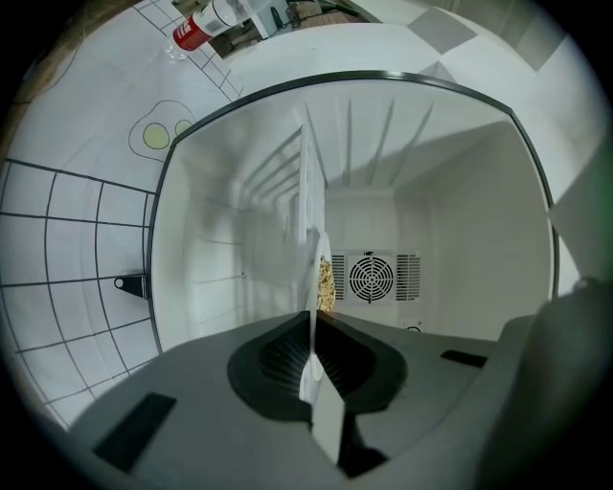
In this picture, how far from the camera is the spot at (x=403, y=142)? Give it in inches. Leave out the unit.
5.1

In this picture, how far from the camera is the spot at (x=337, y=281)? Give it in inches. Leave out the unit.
10.2

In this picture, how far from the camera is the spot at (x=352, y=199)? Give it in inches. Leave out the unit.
10.4

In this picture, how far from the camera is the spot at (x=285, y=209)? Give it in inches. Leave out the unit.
11.5

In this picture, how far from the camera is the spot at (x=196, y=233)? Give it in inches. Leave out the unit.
6.9

